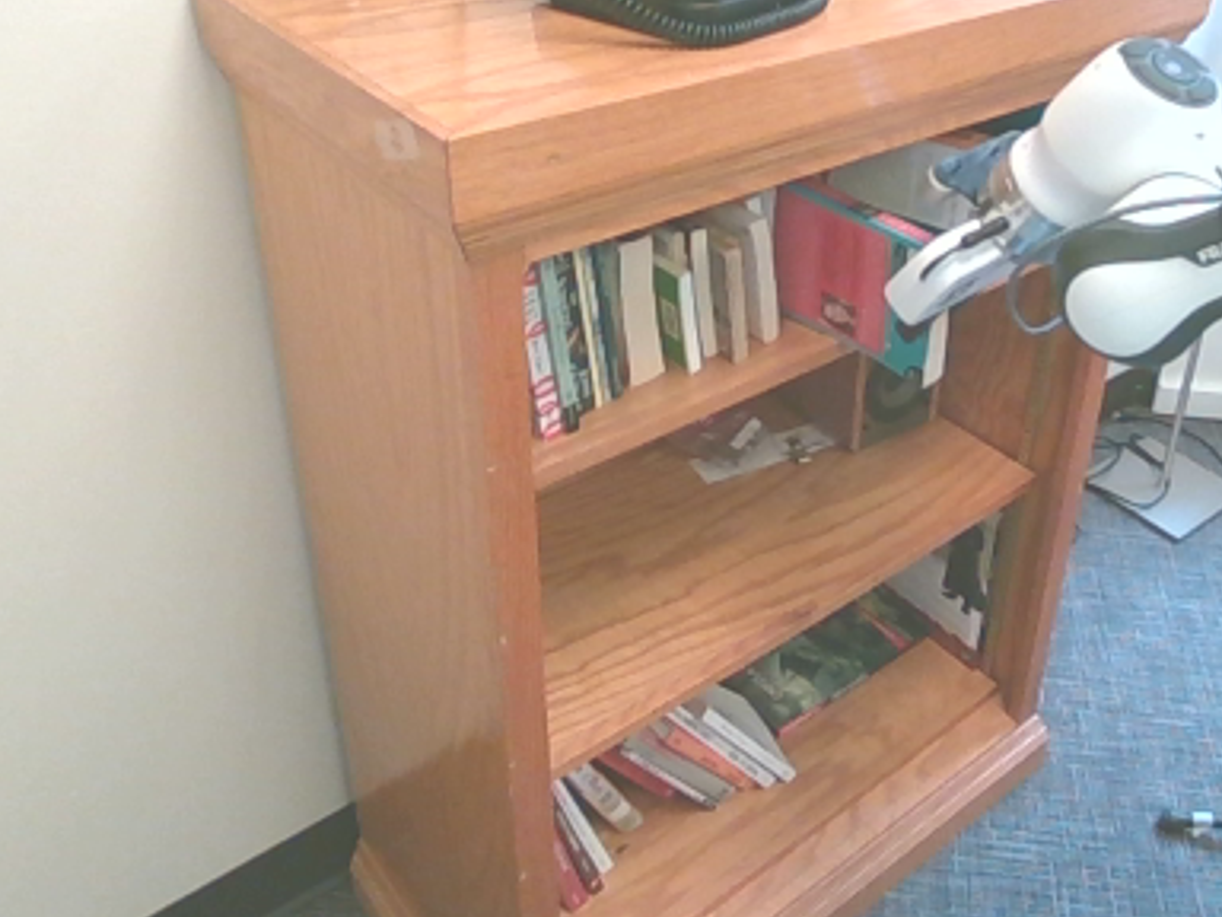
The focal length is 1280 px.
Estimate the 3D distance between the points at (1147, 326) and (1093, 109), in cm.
15.0
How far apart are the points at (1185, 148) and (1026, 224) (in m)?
0.12
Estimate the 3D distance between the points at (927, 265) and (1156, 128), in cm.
18.2
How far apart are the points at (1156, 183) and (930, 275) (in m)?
0.17
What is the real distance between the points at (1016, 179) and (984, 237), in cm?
4.6
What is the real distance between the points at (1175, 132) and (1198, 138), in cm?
1.5
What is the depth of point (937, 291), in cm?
91.3
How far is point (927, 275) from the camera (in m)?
0.91
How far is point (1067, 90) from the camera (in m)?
0.85
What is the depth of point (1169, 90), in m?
0.80
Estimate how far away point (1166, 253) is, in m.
0.75
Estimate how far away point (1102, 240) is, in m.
0.78
